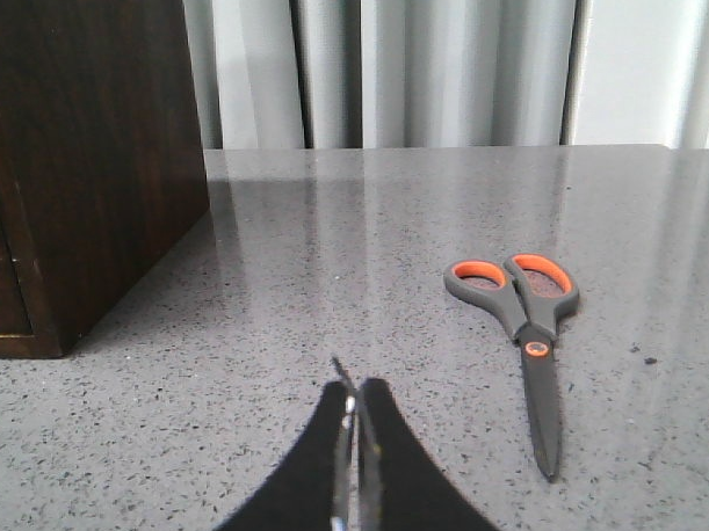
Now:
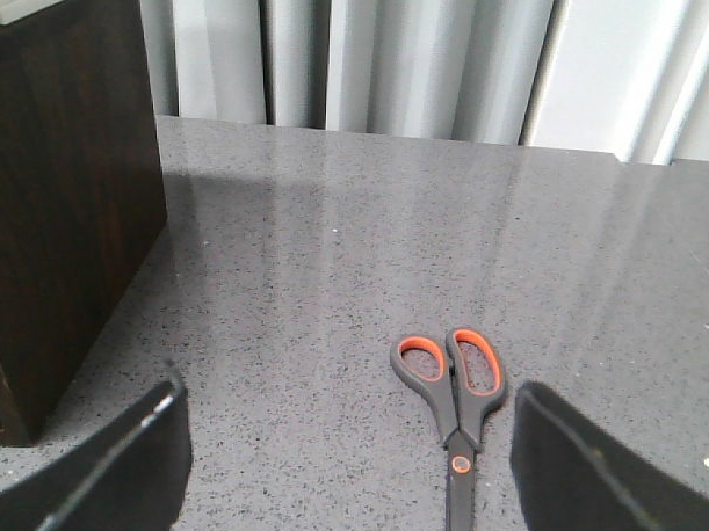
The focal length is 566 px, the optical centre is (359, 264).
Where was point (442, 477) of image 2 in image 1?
[516, 367]
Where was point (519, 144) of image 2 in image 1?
[560, 144]
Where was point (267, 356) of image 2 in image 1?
[312, 288]
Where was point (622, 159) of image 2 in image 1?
[672, 147]
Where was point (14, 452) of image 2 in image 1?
[43, 363]
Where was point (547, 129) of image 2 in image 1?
[587, 125]
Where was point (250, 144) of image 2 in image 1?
[290, 160]
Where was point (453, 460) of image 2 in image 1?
[526, 347]
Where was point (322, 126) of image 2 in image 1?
[359, 146]
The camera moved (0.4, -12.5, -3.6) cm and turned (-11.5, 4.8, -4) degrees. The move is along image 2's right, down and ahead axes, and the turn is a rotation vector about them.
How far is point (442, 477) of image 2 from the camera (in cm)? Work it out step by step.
Match in image 1: (516, 367)
Lens distortion: small
Corrected for the turn = (516, 367) rotated by (11.5, -4.8, 4) degrees = (460, 260)
Parallax in y = 260 - 477 = -217 px
Pixels from centre = 260 - 264 = -4 px
Depth = (focal length * move down - pixels from centre * move ahead) / parallax = (566 * (-12.5) - (-4) * (-3.6)) / (-217) = (-7075 - 14.4) / (-217) = -7089.4 / (-217) = 32.7 cm
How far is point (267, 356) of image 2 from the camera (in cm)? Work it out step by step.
Match in image 1: (312, 288)
Lens distortion: small
Corrected for the turn = (312, 288) rotated by (11.5, -4.8, 4) degrees = (265, 168)
Parallax in y = 168 - 356 = -188 px
Pixels from centre = 168 - 264 = -96 px
Depth = (focal length * move down - pixels from centre * move ahead) / parallax = (566 * (-12.5) - (-96) * (-3.6)) / (-188) = (-7075 - 345.6) / (-188) = -7420.6 / (-188) = 39.5 cm
